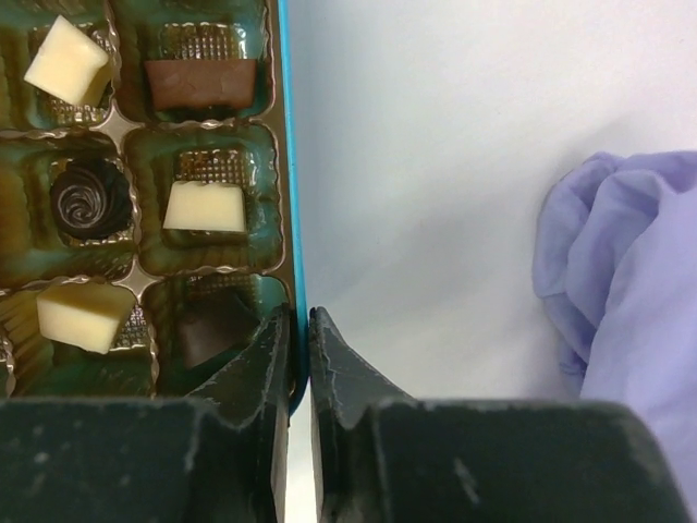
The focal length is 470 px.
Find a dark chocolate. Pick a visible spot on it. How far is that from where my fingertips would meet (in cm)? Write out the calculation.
Where the fingertips would meet: pixel (299, 316), depth ≈ 15.0 cm
Dark chocolate: pixel (219, 321), depth ≈ 15.6 cm
Ahead = object depth − fingertip depth = 15.6 − 15.0 = 0.6 cm
Right of the fingertips ≈ -2.7 cm
Down from the fingertips ≈ 0.3 cm
Total distance = √(ahead² + right² + down²) = √(0.6² + (-2.7)² + 0.3²) = 2.8 cm
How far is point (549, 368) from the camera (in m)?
0.22
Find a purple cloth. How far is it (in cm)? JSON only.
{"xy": [651, 267], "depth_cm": 13.6}
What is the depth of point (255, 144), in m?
0.16
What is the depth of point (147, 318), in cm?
14.8
